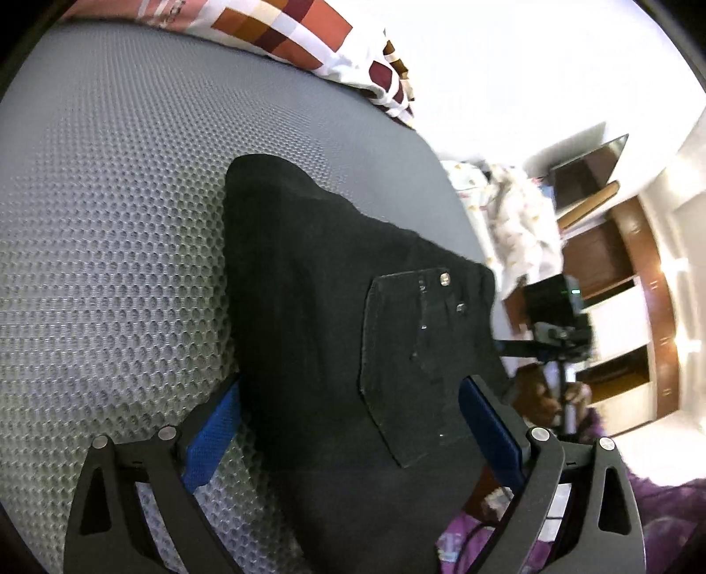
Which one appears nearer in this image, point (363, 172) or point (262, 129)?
point (262, 129)

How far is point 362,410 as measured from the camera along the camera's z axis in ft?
0.350

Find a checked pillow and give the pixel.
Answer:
(291, 32)

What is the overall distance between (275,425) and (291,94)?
300mm

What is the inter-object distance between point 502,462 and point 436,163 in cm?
61.2

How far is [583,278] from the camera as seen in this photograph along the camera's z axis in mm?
2748

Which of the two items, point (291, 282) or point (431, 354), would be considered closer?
point (291, 282)

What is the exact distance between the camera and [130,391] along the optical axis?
0.073 m

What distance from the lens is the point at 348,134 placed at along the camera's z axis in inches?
10.95

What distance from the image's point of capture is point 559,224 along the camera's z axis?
1824 mm

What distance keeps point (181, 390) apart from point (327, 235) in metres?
0.091

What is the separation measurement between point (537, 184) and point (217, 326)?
131.5 centimetres

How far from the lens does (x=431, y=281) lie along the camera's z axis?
176 mm

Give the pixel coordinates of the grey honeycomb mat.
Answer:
(110, 220)

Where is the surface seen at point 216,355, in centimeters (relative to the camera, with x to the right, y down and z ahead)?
(-6.0, 2.5, 10.6)

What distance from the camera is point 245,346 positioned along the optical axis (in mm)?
96

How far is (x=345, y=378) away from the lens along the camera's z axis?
0.341 ft

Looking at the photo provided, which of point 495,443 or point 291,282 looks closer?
point 495,443

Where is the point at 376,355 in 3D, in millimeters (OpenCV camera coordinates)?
(10, 26, 119)
